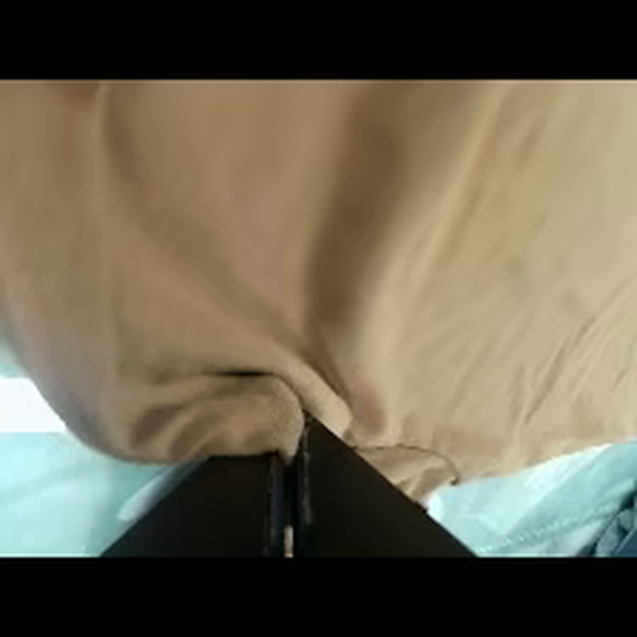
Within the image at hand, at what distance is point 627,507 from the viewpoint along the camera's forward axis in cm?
74.9

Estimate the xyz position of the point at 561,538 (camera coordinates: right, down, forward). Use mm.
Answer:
(238, 188, 613)

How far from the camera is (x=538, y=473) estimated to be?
457 mm

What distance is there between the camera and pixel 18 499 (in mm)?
164

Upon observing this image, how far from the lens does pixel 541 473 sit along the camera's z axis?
1.512 ft

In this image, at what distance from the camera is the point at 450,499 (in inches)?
14.59

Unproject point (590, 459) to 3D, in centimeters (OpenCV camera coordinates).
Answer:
(22.7, 10.0, 52.8)

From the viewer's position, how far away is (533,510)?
497 mm

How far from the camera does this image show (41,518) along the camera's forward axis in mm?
173

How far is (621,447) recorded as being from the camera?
1.894ft

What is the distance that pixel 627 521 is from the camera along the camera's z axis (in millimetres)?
765
